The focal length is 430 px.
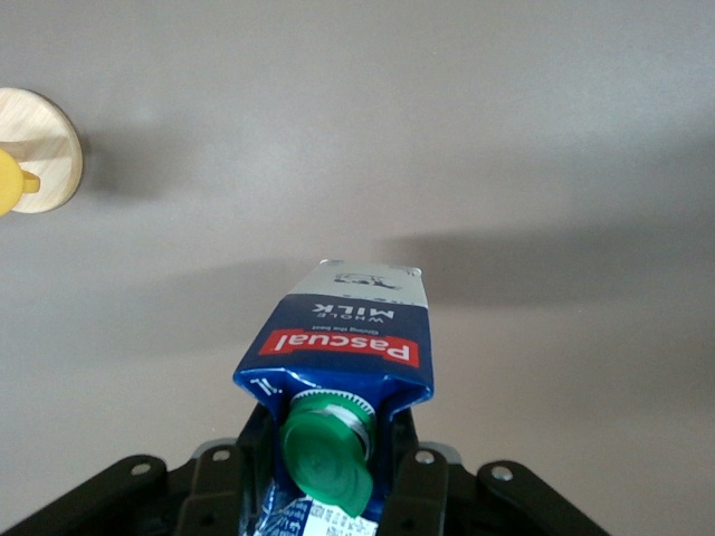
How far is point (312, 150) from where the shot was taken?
450 mm

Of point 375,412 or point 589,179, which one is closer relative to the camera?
point 375,412

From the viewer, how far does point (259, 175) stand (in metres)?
0.461

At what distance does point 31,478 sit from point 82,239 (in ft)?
1.170

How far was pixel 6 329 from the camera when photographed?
53.3 centimetres

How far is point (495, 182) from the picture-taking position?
0.444 metres

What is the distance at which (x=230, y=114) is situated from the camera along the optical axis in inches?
17.61

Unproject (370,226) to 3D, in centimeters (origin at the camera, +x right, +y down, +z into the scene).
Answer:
(1.0, -5.0, 46.6)

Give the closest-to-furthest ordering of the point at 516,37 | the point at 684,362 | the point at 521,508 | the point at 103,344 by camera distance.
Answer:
the point at 521,508
the point at 516,37
the point at 684,362
the point at 103,344

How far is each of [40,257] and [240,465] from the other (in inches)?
20.77

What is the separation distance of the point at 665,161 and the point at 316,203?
0.353m

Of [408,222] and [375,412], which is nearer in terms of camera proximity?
[375,412]

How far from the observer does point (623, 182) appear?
43.4 cm

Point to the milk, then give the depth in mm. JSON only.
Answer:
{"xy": [341, 335], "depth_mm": 159}

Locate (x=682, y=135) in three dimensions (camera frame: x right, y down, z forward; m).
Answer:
(0.313, -0.134, 0.419)

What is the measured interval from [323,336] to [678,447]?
0.547m

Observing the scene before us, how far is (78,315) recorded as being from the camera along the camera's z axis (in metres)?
0.521

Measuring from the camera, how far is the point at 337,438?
128 mm
